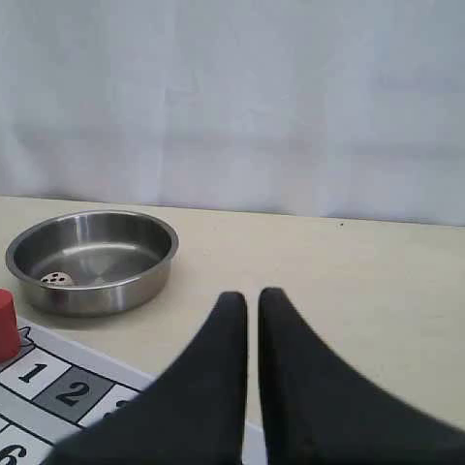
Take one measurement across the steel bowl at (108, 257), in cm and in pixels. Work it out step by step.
Physical size: about 16.2 cm
Edge pixels: (6, 263), (170, 263)
Apparent size = 170 - 6 = 164 px
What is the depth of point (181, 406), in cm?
6.7
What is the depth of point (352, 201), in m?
0.711
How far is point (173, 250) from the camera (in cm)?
51.7
